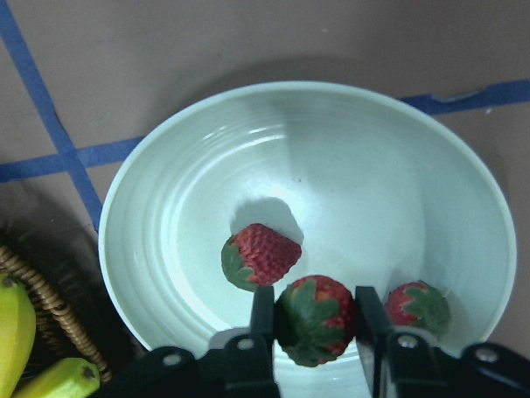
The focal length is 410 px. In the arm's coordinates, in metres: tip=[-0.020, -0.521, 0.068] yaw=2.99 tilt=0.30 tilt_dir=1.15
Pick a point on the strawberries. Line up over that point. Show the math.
Strawberries: at (314, 317)
Going straight down, the gripper lands at: (316, 307)
Gap right in the picture ≈ 0.000 m
Gap up in the picture ≈ 0.012 m (measured parallel to the ground, though from here the point appears below the landing spot)
Picture right, in the arm's axes = (cos(yaw), sin(yaw)) = (cos(2.99), sin(2.99)) = (-0.989, 0.151)
Picture up, in the arm's axes = (-sin(yaw), cos(yaw)) = (-0.151, -0.989)
Move = gap right × picture right + gap up × picture up = 0.000 × (-0.989, 0.151) + 0.012 × (-0.151, -0.989) = (-0.002, -0.012) m
New position = tip + move = (-0.020, -0.521) + (-0.002, -0.012) = (-0.022, -0.533) m
Length of the move = √((-0.002)² + (-0.012)²) = 0.012 m
Already lined up (within 0.02 m)? 0.012 < 0.02, so yes
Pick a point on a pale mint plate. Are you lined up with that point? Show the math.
Pale mint plate: at (350, 175)
Going straight down, the gripper lands at: (316, 307)
Gap right in the picture ≈ 0.013 m
Gap up in the picture ≈ 0.033 m
Picture right, in the arm's axes = (cos(yaw), sin(yaw)) = (cos(2.99), sin(2.99)) = (-0.989, 0.151)
Picture up, in the arm's axes = (-sin(yaw), cos(yaw)) = (-0.151, -0.989)
Move = gap right × picture right + gap up × picture up = 0.013 × (-0.989, 0.151) + 0.033 × (-0.151, -0.989) = (-0.018, -0.031) m
New position = tip + move = (-0.020, -0.521) + (-0.018, -0.031) = (-0.038, -0.552) m
Length of the move = √((-0.018)² + (-0.031)²) = 0.036 m
Lined up (within 0.02 m)? 0.036 ≥ 0.02, so no
